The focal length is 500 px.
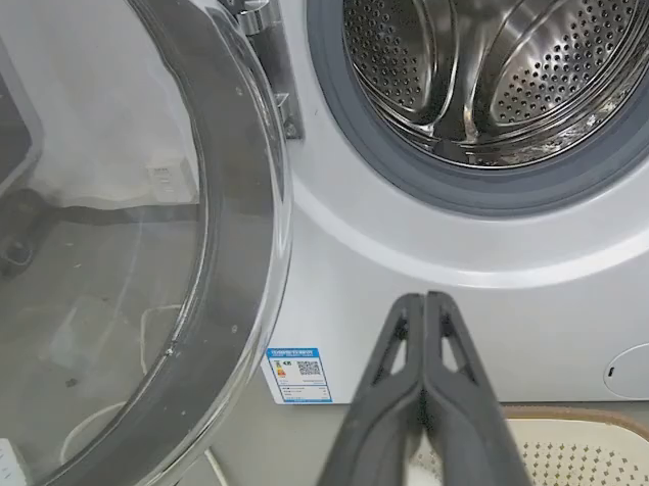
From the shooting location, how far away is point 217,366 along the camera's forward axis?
31.7cm

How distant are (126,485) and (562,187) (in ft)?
1.359

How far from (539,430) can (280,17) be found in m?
0.455

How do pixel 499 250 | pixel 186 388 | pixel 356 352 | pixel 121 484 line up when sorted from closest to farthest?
1. pixel 121 484
2. pixel 186 388
3. pixel 499 250
4. pixel 356 352

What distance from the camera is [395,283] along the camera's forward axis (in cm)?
53.4

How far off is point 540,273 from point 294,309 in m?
0.276

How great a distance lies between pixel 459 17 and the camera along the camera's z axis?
724mm

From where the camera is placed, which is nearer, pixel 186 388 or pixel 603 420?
pixel 186 388

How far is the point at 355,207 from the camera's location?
0.516 m

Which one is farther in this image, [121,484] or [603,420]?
[603,420]

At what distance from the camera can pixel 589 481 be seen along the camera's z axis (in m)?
0.484

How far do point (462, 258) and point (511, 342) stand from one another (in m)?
0.127

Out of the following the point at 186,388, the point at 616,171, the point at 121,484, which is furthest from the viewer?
the point at 616,171

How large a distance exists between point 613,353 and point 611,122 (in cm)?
27.7

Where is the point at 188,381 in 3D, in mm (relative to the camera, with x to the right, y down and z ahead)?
(-79, 83, 314)

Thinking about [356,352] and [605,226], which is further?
[356,352]

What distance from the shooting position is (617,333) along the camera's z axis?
1.690 ft

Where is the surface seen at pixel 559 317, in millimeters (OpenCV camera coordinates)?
(258, 82, 517)

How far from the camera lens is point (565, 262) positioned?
1.614ft

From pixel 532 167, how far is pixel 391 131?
0.472 feet

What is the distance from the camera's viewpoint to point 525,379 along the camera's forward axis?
58.4 cm

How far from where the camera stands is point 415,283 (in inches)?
20.67

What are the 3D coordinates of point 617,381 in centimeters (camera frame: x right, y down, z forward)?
(36.3, 17.4, 56.1)
